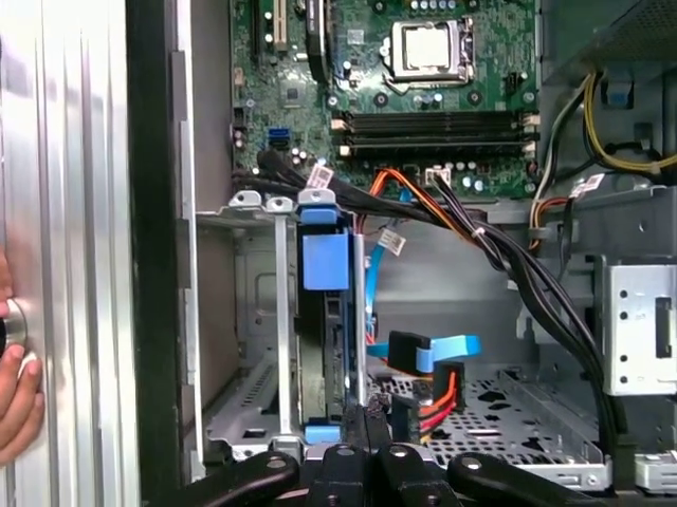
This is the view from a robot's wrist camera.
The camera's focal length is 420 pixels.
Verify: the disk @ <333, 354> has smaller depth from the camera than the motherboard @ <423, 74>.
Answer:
Yes.
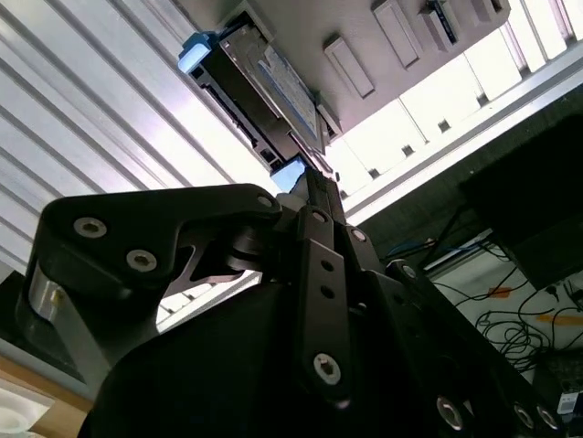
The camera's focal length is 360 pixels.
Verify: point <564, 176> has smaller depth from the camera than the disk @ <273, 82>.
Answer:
No.
